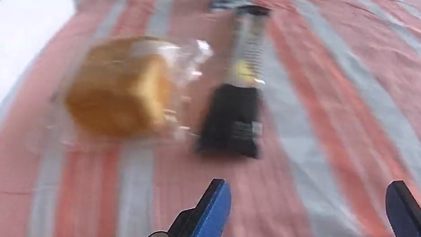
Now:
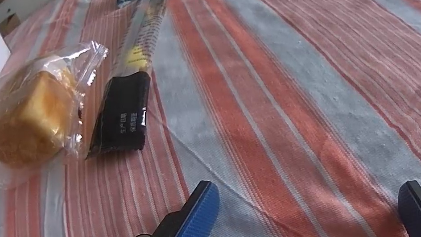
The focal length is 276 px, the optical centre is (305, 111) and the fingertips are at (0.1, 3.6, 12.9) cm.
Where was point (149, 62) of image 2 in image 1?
[258, 80]
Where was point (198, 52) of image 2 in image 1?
[303, 85]
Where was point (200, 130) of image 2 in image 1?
[311, 154]
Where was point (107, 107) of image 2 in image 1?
[218, 110]
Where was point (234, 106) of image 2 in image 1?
[339, 142]
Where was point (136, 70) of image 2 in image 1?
[248, 84]
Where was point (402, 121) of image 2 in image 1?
out of view
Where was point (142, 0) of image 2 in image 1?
[243, 15]
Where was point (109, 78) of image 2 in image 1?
[216, 82]
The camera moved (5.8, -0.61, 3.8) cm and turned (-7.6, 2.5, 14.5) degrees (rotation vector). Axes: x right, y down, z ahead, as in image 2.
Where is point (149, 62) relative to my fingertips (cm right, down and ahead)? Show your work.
Same point in image 1: (258, 80)
Lens distortion: too large to triangulate
Depth ≈ 17.5 cm
Right of the camera ≈ -11.4 cm
Down from the camera ≈ -3.6 cm
Offset = (right, down, depth) - fingertips = (-11.4, -3.6, 17.5) - (0.1, 3.6, 12.9) = (-11.5, -7.2, 4.6) cm
Would closing now pinch that exact spot? no
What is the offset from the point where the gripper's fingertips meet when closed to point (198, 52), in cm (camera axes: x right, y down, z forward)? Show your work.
Same point in image 1: (303, 85)
Lens distortion: too large to triangulate
Depth ≈ 18.8 cm
Right of the camera ≈ -7.8 cm
Down from the camera ≈ -4.4 cm
Offset = (right, down, depth) - fingertips = (-7.8, -4.4, 18.8) - (0.1, 3.6, 12.9) = (-7.9, -8.0, 5.9) cm
Would closing now pinch that exact spot? no
